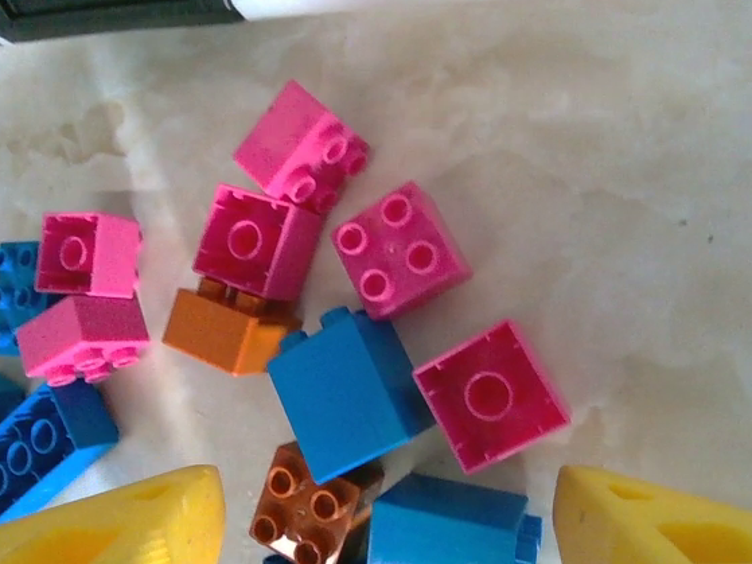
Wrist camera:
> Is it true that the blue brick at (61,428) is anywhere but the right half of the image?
Yes.
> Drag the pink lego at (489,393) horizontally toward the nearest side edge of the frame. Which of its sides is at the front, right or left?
Right.
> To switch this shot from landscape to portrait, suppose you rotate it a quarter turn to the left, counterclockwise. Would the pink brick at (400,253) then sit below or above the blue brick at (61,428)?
Above.
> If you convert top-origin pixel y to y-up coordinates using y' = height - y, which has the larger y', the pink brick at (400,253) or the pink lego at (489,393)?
The pink brick.
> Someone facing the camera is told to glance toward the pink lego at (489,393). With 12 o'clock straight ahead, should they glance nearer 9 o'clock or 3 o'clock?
9 o'clock.
